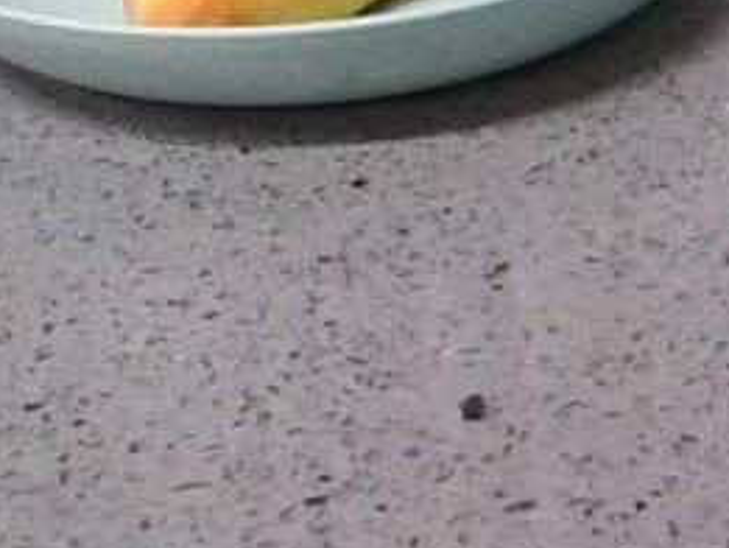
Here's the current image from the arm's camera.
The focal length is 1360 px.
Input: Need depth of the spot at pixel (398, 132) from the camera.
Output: 275 millimeters
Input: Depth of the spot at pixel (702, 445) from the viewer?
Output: 192 millimeters
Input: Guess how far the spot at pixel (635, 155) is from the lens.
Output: 259 millimeters
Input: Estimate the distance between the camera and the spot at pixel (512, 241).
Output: 240 millimeters
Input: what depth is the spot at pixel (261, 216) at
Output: 256 millimeters
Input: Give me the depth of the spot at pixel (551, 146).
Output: 265 millimeters
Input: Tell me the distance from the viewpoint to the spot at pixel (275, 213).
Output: 256 millimeters
